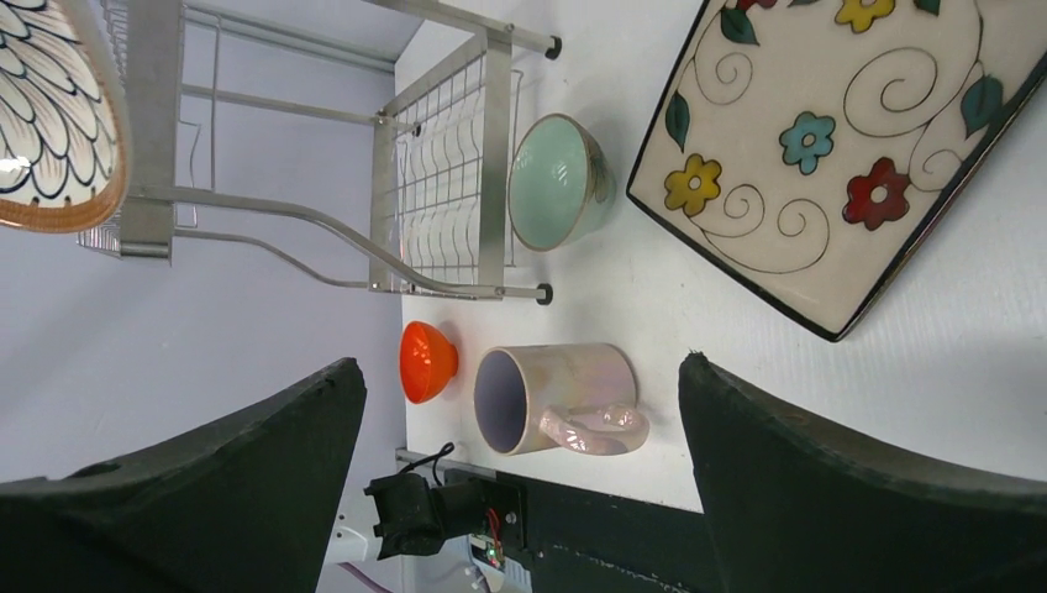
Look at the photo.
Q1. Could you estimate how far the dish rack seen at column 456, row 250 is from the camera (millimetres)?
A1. ~741 mm.

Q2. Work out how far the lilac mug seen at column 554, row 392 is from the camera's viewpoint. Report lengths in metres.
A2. ~0.401 m.

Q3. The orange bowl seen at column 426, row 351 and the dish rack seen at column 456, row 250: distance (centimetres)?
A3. ~14.7 cm.

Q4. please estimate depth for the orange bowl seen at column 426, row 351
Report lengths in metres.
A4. ~0.747 m.

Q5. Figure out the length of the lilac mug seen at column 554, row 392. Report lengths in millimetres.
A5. ~137 mm.

